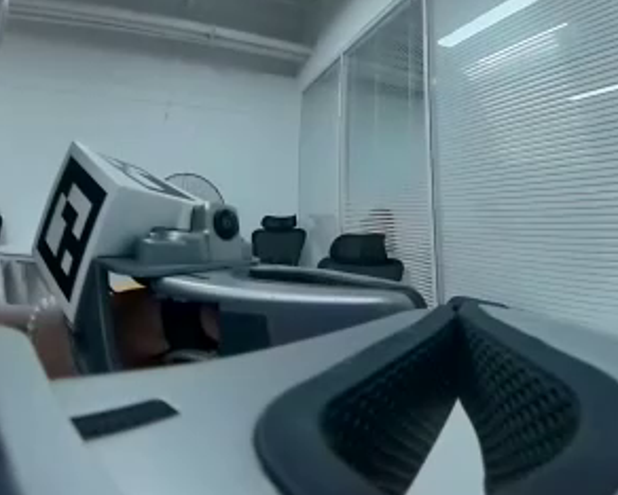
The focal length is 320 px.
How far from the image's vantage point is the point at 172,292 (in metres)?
0.139

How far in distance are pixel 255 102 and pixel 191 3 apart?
3.973 feet

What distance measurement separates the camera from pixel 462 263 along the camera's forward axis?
1250mm

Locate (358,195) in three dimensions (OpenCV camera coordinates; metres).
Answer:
(0.312, -0.332, 2.105)

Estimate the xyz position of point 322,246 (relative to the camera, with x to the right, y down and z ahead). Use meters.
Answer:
(0.112, -0.008, 2.818)

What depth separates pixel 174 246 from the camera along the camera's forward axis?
0.161 meters

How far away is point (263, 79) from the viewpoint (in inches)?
130.44

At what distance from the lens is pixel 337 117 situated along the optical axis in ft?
7.767

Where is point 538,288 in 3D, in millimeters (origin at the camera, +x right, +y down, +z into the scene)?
(729, 185, 901)

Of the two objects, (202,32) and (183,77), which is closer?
(202,32)

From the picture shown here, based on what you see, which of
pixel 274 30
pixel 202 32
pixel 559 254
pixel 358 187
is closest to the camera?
pixel 559 254

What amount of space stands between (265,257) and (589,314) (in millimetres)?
2640

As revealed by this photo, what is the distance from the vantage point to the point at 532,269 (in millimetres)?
916

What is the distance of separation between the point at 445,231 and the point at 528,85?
728 mm

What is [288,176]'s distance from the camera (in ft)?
11.277

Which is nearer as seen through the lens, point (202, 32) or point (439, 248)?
point (439, 248)

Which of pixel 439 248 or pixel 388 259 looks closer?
pixel 439 248

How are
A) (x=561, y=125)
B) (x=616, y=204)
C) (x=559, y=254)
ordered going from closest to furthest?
(x=616, y=204)
(x=561, y=125)
(x=559, y=254)

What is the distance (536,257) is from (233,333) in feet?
3.517

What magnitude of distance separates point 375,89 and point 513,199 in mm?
1221

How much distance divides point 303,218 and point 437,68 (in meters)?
2.219

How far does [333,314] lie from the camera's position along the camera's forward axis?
12.3 cm

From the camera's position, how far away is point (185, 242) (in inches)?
6.59
